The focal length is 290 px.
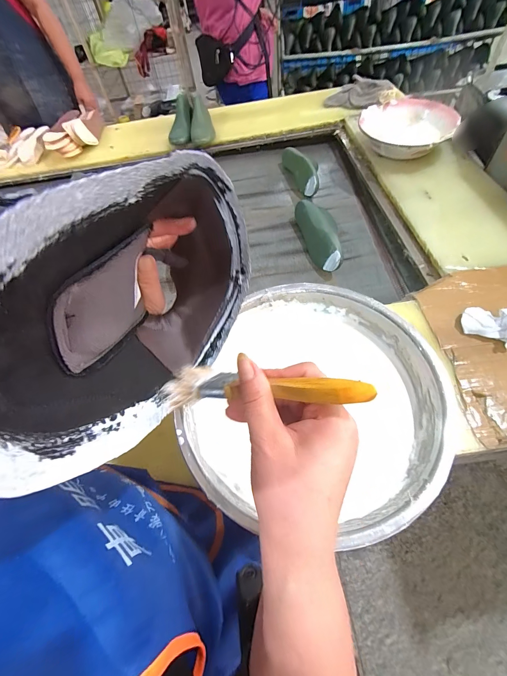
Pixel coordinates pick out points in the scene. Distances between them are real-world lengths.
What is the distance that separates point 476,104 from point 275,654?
115.3 centimetres

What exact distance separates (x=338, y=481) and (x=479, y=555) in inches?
48.40

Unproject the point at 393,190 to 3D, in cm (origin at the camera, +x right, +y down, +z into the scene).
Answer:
(35.8, -37.7, 73.3)

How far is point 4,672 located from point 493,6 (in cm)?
230.9

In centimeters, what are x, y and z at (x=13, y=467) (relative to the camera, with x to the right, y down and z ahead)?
(-9.5, 5.1, 11.3)

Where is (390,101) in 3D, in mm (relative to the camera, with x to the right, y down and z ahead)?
(400, -691, 833)

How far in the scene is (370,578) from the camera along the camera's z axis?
3.018ft

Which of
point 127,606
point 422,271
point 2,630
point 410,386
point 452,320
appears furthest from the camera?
point 422,271

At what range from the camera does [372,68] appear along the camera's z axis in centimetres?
149.1

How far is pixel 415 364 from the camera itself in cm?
39.2

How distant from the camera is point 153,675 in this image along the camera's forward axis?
15.3 centimetres

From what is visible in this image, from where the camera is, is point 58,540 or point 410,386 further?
point 410,386

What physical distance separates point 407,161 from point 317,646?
0.978m

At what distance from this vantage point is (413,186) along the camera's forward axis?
723 millimetres

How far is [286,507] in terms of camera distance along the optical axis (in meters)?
0.160

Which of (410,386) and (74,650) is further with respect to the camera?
(410,386)

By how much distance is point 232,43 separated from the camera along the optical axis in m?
1.075

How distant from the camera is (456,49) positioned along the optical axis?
142.1cm

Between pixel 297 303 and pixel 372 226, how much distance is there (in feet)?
1.547

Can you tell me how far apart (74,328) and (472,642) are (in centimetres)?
136.6

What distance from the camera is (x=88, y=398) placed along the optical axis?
0.160m

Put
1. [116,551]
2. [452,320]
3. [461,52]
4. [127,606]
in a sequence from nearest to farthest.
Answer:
[127,606]
[116,551]
[452,320]
[461,52]
